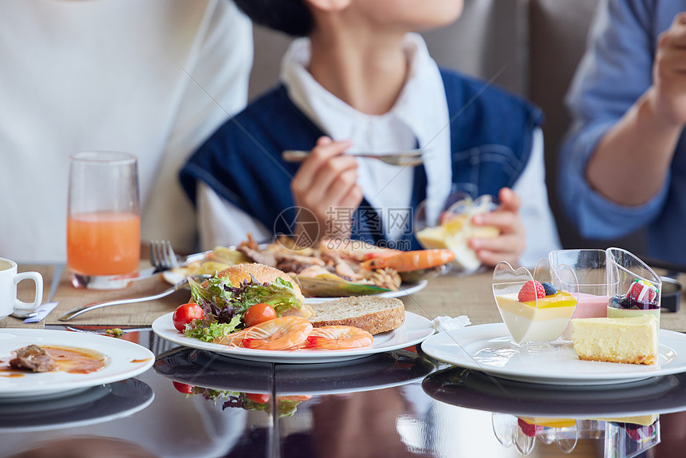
(1) Estimate, in the real 3D scene, the distance from the glass of orange juice at 102,219 to the cooked shrimp at 411,260.
Solution: About 306 mm.
(2) Estimate, in the real 3D scene, the distance from the slice of bread at 360,313 to the white plate at 382,343.
Solution: About 35 mm.
(3) Estimate, in the real 3D scene, the distance from the silver fork at 386,157 to the serving plate with food at 330,267.
Solution: About 324 mm.
